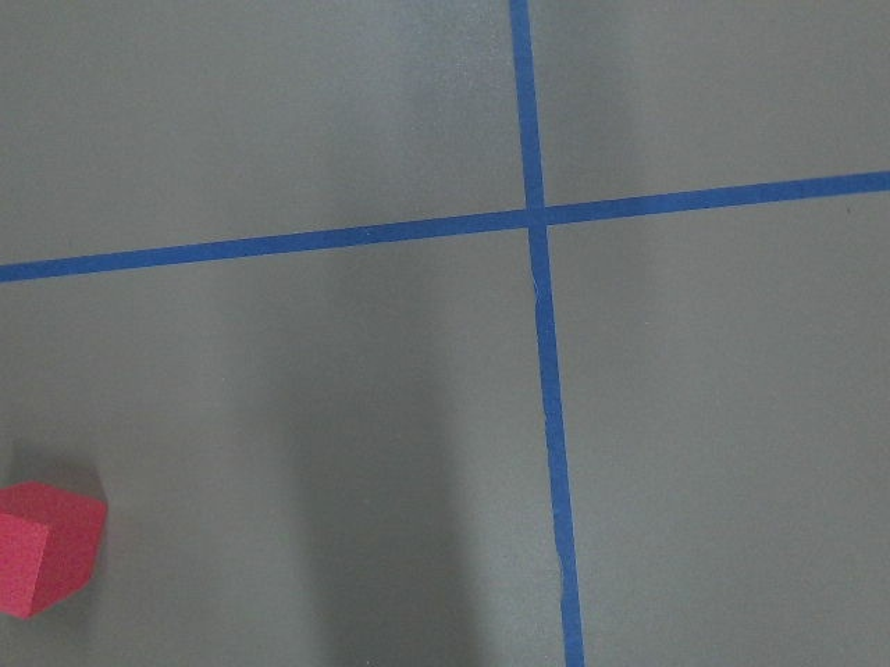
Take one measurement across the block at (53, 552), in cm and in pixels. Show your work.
Real span ≈ 6.4 cm
Opposite edges: (53, 487), (53, 603)
Span in the image = 603 − 487 = 116 px
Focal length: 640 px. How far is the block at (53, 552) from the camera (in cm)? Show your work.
Distance = focal length × real span / span in the image = 640 × 6.4 / 116 = 35.3 cm
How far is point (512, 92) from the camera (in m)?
0.35
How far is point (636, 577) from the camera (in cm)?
34.7
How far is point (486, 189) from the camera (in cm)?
35.3
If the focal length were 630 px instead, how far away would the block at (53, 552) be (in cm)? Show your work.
Distance = focal length × real span / span in the image = 630 × 6.4 / 116 = 34.8 cm
